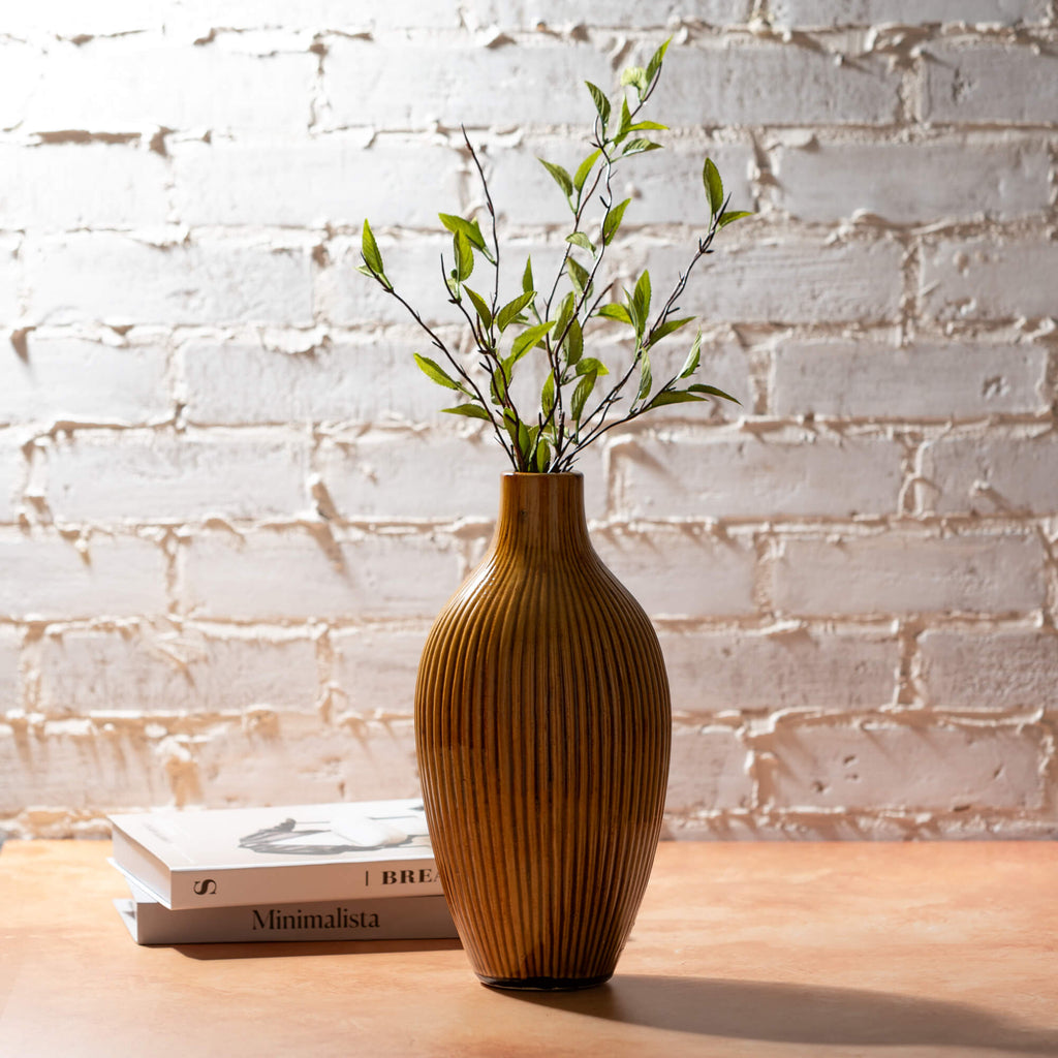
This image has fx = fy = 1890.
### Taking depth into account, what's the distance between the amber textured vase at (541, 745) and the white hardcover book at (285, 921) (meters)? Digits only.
0.25

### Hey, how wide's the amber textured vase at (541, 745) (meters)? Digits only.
0.14

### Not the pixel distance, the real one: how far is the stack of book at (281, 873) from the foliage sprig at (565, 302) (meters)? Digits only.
0.40

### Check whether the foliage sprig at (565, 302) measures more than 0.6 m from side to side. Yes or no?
no

